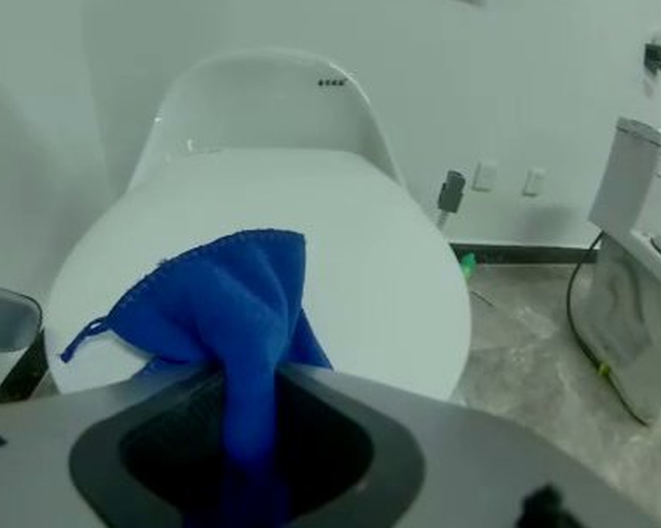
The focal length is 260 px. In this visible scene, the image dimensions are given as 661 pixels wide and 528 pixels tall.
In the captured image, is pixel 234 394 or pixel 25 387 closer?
pixel 234 394

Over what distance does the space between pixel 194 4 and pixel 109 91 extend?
363mm

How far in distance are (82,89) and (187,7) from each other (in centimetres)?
38.6

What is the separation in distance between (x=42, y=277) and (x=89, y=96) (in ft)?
1.822

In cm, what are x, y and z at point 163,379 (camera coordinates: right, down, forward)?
(-5.5, 4.2, 7.6)

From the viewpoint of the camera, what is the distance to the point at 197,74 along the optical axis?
336 mm

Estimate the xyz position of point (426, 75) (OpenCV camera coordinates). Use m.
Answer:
(0.301, -0.510, 0.649)

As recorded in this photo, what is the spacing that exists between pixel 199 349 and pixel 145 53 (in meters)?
0.822

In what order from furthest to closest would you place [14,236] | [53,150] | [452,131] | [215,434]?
1. [452,131]
2. [53,150]
3. [14,236]
4. [215,434]

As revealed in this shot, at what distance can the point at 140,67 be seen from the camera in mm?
474

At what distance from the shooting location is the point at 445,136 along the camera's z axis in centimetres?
76.4

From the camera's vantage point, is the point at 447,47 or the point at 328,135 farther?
the point at 447,47

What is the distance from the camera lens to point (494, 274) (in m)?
1.028

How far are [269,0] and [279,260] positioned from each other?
74.6 cm

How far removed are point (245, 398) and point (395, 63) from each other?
0.819 metres

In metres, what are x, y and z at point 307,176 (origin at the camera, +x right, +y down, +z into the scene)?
(-0.025, -0.107, 0.315)

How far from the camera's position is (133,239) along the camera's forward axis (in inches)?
7.36

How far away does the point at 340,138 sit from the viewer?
432mm

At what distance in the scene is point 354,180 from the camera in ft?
1.068

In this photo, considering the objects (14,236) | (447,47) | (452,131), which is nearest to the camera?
(14,236)

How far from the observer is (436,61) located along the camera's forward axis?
628mm

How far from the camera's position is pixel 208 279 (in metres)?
0.105
